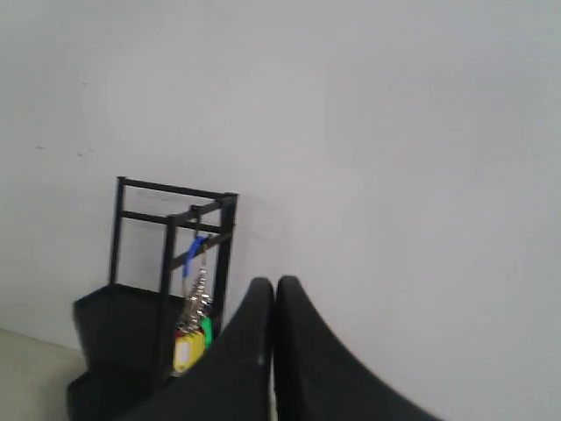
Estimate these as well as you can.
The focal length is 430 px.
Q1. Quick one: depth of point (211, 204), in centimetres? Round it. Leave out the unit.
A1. 65

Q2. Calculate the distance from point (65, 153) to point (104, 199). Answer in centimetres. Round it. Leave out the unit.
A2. 12

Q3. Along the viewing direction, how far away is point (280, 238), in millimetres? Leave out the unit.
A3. 770

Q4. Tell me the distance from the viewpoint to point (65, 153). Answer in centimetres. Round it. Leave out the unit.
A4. 86

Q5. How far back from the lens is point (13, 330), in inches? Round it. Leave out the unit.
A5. 37

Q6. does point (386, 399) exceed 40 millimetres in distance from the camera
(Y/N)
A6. Y.

